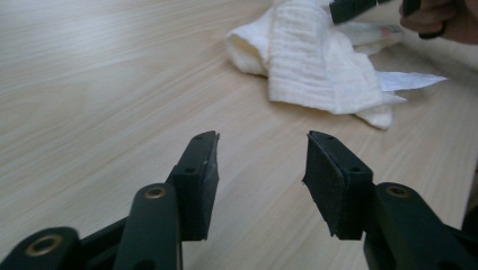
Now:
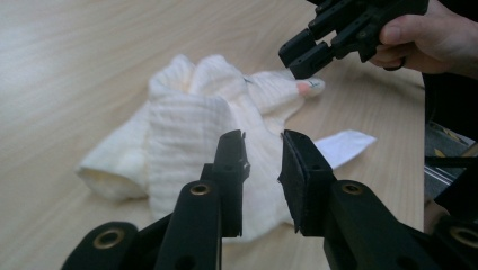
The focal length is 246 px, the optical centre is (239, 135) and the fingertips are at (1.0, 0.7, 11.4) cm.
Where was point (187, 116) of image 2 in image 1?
[308, 14]
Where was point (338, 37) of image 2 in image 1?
out of view
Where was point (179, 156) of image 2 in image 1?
[296, 43]
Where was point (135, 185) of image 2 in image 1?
[260, 58]
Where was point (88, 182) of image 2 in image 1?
[230, 49]
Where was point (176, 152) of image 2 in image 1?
[294, 39]
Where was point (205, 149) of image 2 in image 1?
[316, 41]
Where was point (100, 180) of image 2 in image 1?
[237, 50]
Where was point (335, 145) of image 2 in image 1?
[408, 78]
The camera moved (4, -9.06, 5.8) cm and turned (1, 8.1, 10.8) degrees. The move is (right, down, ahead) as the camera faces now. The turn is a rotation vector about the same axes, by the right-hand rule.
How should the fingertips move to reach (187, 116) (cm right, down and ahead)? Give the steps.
Match in image 1: (308, 14)
Lens distortion: small
Without the rotation = (308, 14) rotated by (-1, -8.1, -10.8) degrees = (249, 15)
Parallax in y = 15 − 116 = -101 px
Pixels from centre = 15 − 135 = -120 px
Depth = (focal length × move down − pixels from centre × move ahead) / parallax = (246 × (-9.06) − (-120) × 5.8) / (-101) = (-2228.76 − (-696)) / (-101) = -1532.76 / (-101) = 15.2 cm
Right of the camera = (x − centre x) × depth / focal length = (187 − 239) × 15.2 / 246 = -3.2 cm
Down from the camera = (y − centre y) × depth / focal length = (116 − 135) × 15.2 / 246 = -1.2 cm
Offset = (right, down, depth) − fingertips = (-3.2, -1.2, 15.2) − (1.0, 0.7, 11.4) = (-4.2, -1.9, 3.8) cm
Is that point where the fingertips would close? no
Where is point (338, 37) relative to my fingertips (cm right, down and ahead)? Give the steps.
Match in image 1: out of view, so can't triangulate
Depth ≈ 23.0 cm
Right of the camera = (x − centre x) × depth / focal length = (338 − 239) × 23.0 / 246 = 9.3 cm
Down from the camera = (y − centre y) × depth / focal length = (37 − 135) × 23.0 / 246 = -9.2 cm
Offset = (right, down, depth) − fingertips = (9.3, -9.2, 23.0) − (1.0, 0.7, 11.4) = (8.3, -9.9, 11.6) cm
Is that point where the fingertips would close? no
